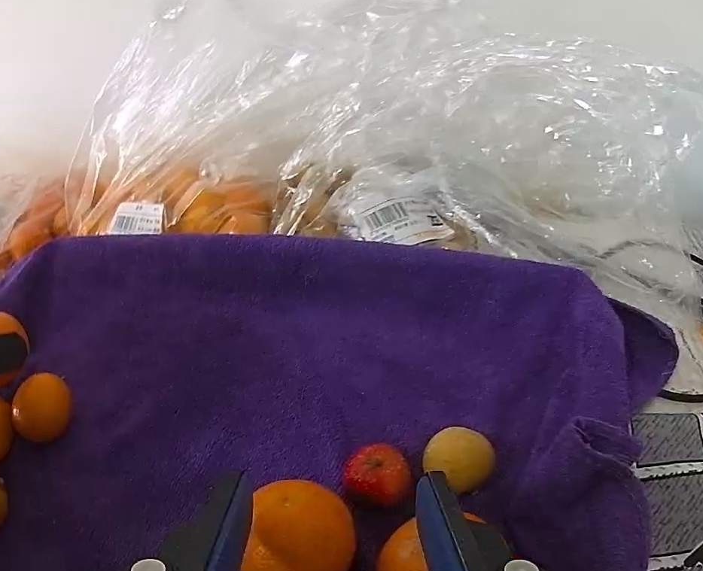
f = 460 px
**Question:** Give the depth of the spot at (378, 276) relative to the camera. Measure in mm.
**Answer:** 223 mm or so.

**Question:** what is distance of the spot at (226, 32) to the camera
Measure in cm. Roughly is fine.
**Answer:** Somewhere near 26 cm.

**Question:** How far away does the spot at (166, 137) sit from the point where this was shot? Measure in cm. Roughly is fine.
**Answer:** The camera is 31 cm from the spot at (166, 137).

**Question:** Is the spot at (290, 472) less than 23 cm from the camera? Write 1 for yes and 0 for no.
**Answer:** 1

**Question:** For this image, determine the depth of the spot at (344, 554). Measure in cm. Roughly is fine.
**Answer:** Maybe 12 cm.

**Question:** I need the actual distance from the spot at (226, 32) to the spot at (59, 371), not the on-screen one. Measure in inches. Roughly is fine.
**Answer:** I'd say 9 in.

